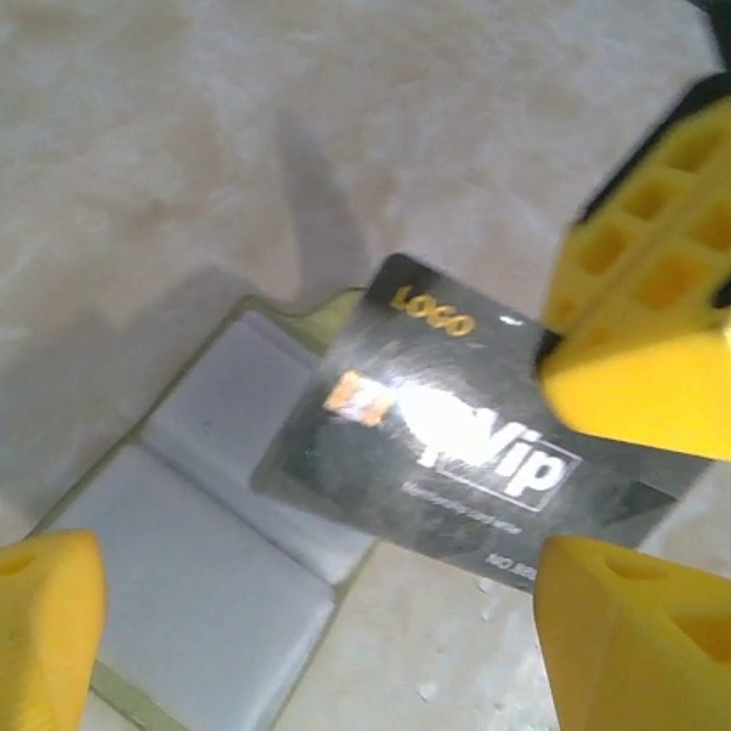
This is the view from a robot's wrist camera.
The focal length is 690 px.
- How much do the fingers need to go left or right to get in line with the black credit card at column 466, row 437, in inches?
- Close to 1.1in right.
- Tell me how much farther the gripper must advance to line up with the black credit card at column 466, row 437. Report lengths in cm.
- 3.9cm or so.
